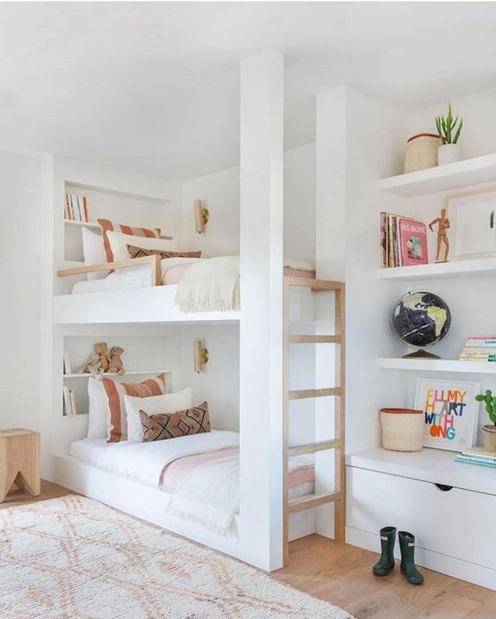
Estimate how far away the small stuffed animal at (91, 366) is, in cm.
445.7
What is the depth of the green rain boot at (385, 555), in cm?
257.2
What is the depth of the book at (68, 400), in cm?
426.2
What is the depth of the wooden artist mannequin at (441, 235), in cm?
317.4
